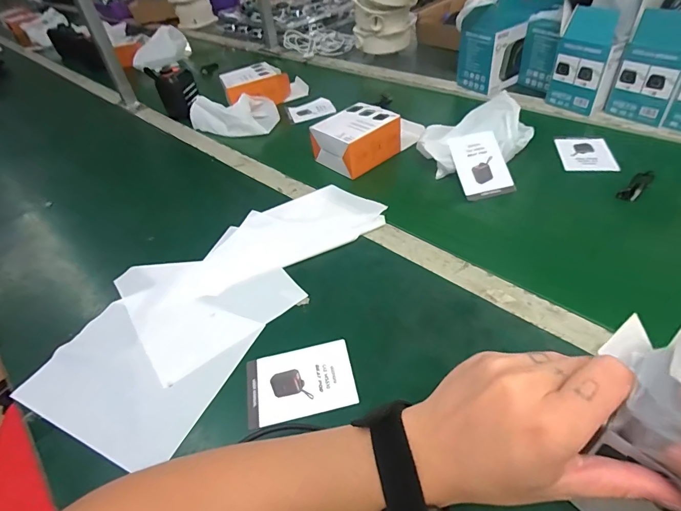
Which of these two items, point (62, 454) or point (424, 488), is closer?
point (424, 488)

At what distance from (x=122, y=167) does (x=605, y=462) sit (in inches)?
41.95

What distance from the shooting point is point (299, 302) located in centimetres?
44.9

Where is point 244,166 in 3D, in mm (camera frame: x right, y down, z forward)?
(-166, -154, 686)

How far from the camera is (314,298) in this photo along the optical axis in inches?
17.81

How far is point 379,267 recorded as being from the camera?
0.466m

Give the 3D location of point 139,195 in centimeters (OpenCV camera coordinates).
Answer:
(-51.1, -15.1, 100.4)

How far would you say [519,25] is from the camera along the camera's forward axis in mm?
725

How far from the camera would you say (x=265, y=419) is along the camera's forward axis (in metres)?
0.351

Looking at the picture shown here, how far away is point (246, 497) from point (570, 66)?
2.509 ft

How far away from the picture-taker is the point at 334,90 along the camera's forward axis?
1196 millimetres

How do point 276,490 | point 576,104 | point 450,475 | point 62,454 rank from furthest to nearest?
point 576,104
point 62,454
point 276,490
point 450,475

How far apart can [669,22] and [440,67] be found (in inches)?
25.34

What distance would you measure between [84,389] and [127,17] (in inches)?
72.30

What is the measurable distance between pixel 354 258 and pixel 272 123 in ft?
1.452

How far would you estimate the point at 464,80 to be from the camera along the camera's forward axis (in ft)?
2.675

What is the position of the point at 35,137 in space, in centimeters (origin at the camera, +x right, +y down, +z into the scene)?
(-66.4, -25.6, 86.3)

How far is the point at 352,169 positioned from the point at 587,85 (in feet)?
1.366

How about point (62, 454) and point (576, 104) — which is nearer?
point (62, 454)

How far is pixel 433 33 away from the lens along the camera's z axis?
1.066 metres

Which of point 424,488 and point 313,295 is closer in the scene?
point 424,488

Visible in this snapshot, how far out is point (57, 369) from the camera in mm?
419

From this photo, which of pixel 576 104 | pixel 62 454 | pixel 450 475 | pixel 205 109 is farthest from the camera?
pixel 205 109
